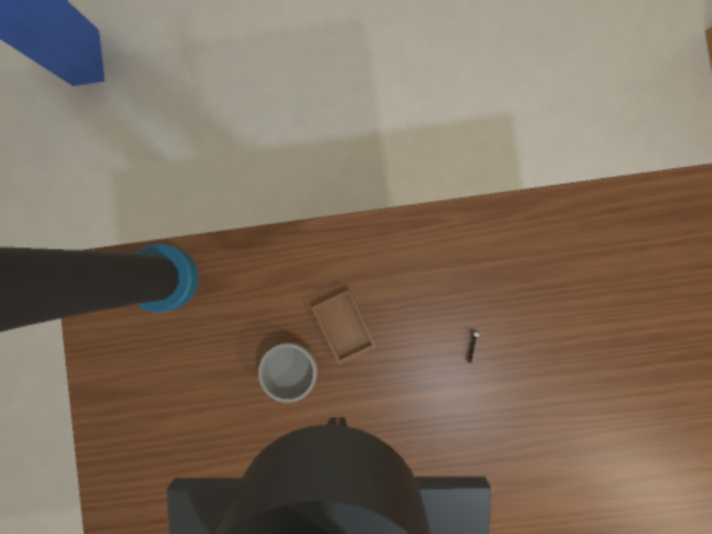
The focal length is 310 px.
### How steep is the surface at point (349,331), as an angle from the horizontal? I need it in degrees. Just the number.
0

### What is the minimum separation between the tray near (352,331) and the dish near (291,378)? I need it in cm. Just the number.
2.4

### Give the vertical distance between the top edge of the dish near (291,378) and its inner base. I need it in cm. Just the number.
2.2

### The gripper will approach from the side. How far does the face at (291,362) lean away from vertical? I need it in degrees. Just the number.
90

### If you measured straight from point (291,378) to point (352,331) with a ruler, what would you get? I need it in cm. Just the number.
10.2

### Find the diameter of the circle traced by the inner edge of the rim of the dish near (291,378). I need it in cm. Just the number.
6.5

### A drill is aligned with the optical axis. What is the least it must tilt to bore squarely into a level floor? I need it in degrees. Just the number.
2

